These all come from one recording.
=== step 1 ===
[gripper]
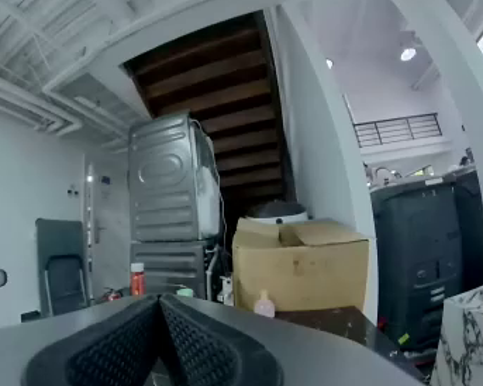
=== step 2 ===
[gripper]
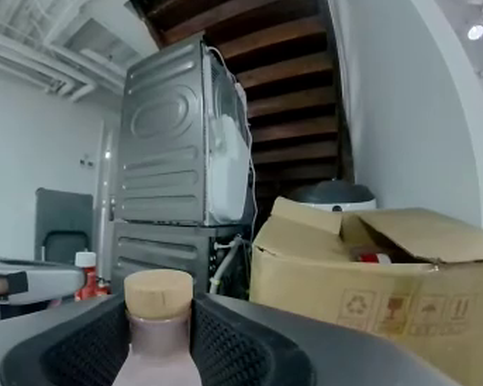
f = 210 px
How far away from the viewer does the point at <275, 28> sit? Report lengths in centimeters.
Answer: Around 137cm
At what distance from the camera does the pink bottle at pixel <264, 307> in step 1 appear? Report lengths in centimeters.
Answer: Around 79cm
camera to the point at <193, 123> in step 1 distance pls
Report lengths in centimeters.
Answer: Around 136cm
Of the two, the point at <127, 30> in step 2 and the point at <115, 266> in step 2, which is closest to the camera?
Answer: The point at <115, 266> in step 2
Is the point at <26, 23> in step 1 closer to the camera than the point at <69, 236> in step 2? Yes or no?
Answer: Yes
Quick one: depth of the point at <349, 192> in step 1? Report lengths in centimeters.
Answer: Around 109cm
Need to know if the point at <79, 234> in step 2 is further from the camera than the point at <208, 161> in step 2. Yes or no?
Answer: Yes
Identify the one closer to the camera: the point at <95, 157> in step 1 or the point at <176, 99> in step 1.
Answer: The point at <176, 99> in step 1
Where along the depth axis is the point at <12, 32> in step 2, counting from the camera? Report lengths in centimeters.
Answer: Around 88cm
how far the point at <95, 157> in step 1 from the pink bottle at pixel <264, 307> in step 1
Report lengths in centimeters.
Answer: Around 289cm
